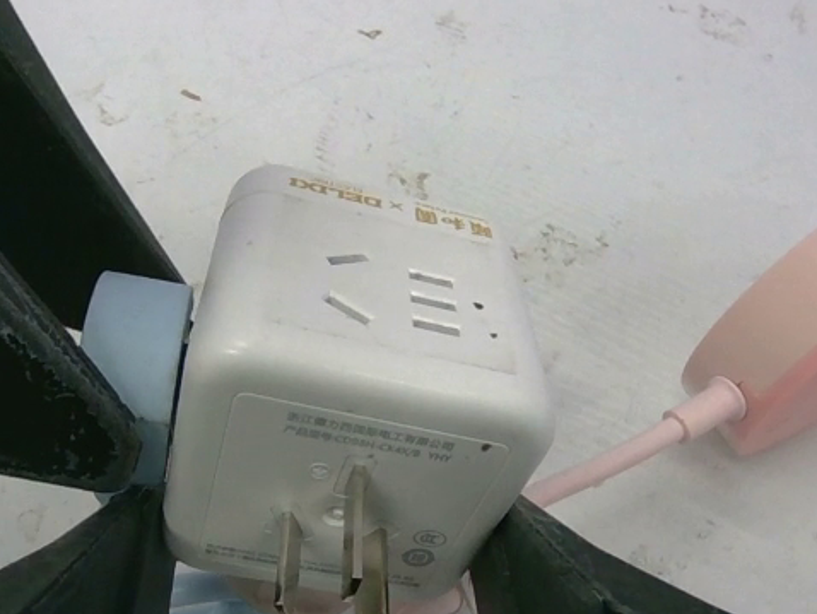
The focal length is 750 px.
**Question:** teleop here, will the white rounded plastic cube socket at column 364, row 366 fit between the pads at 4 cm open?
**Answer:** No.

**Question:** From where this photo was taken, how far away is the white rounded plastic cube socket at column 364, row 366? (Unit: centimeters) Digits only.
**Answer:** 10.5

